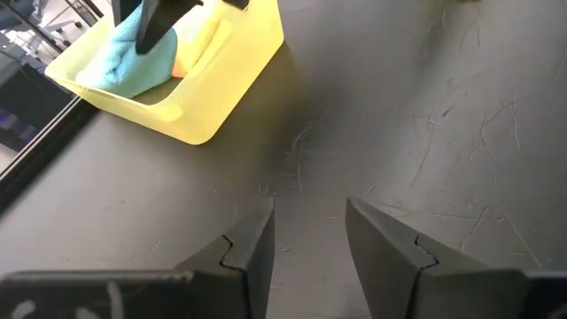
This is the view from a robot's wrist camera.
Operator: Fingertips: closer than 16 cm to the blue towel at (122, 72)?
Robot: nope
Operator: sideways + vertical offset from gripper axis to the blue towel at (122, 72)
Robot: left 17.6 cm, then up 4.3 cm
